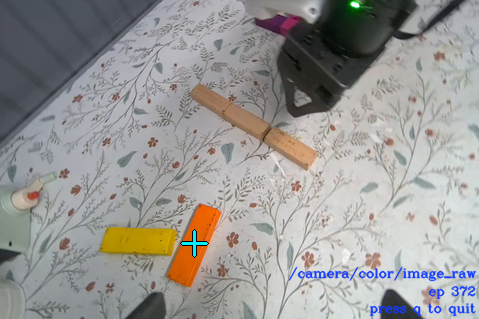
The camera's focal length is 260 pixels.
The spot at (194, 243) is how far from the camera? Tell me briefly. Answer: The depth is 31.0 cm.
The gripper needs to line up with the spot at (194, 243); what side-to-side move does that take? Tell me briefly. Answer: Best guess: 9.3 cm to the left.
